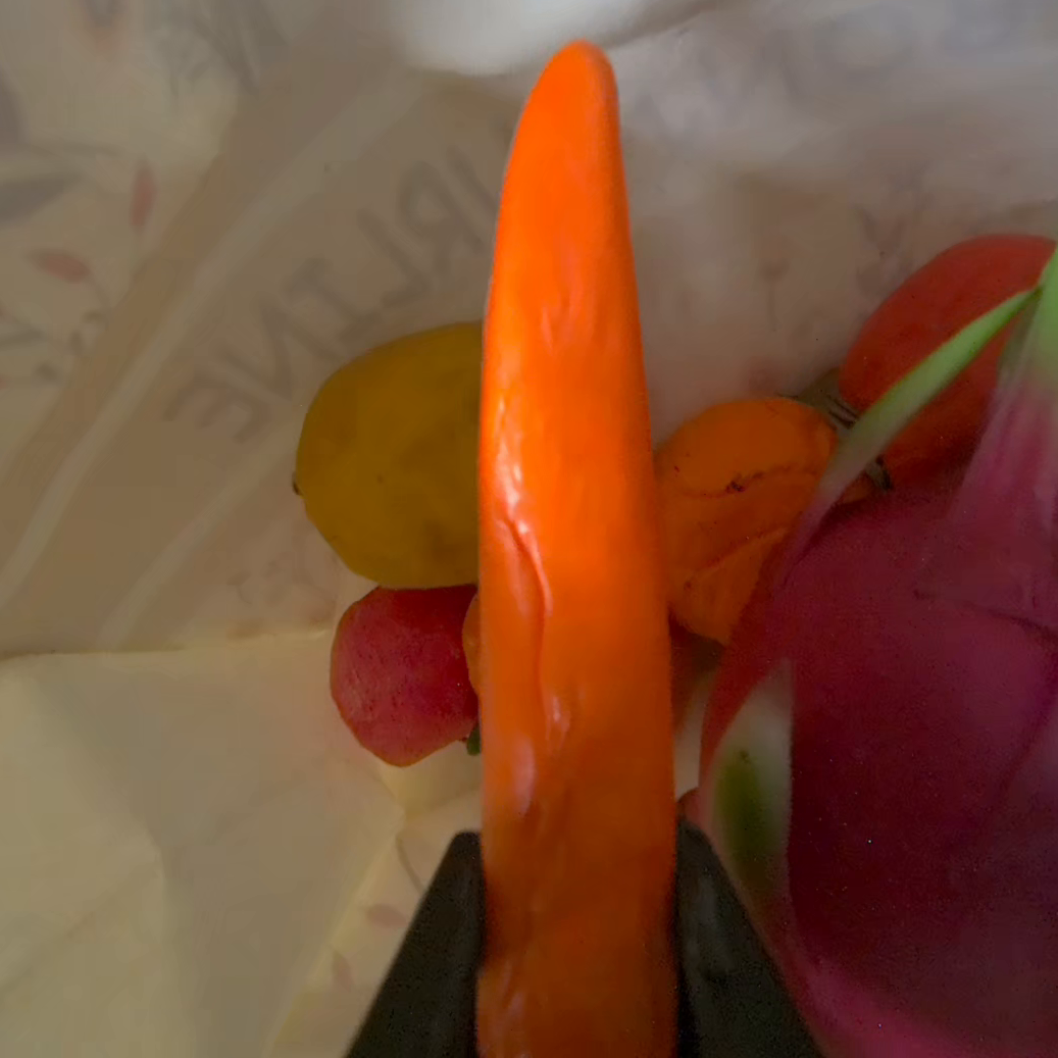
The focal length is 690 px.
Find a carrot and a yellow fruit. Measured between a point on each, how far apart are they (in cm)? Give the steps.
Carrot: at (576, 978), depth ≈ 7.4 cm
Yellow fruit: at (386, 456), depth ≈ 15.6 cm
Gap across the image ≈ 6.8 cm
Depth gap = 15.6 − 7.4 = 8.2 cm
Total distance = √(gap across the image² + depth gap²) = √(6.8² + 8.2²) = 10.7 cm
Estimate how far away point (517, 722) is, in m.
0.080
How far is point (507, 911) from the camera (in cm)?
7.7
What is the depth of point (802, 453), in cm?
16.3
